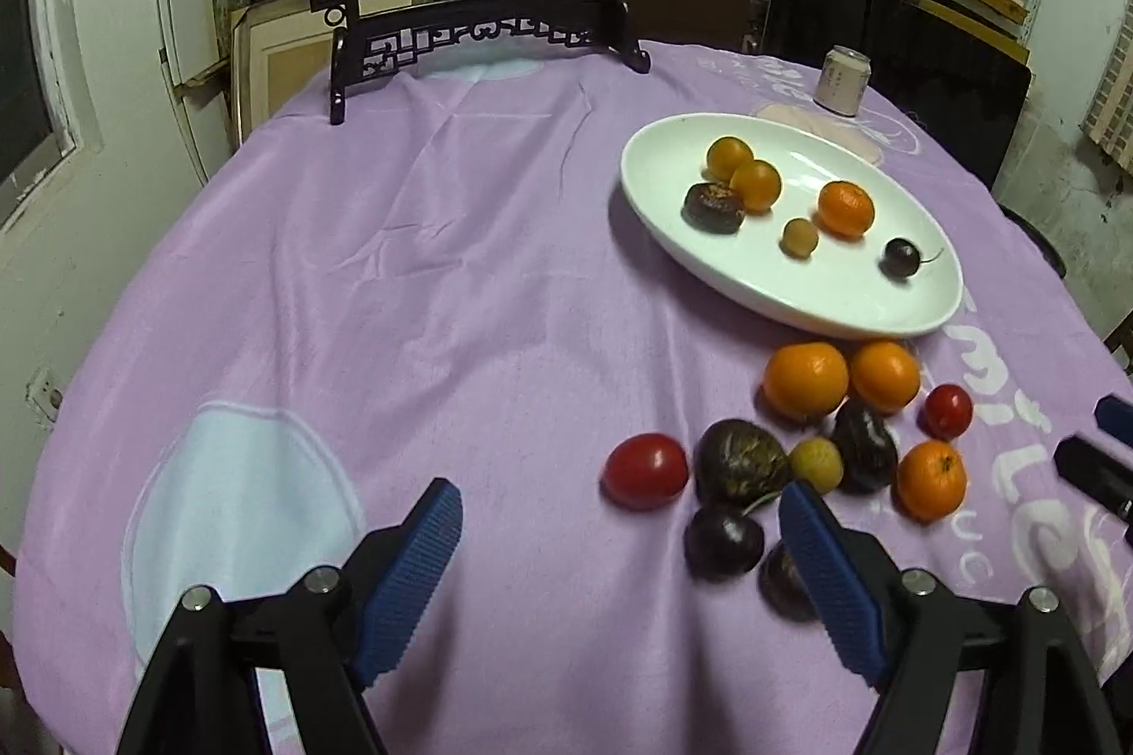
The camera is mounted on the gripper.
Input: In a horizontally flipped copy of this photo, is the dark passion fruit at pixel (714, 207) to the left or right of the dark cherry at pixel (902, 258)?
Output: right
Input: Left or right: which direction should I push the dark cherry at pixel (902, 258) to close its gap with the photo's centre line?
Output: left
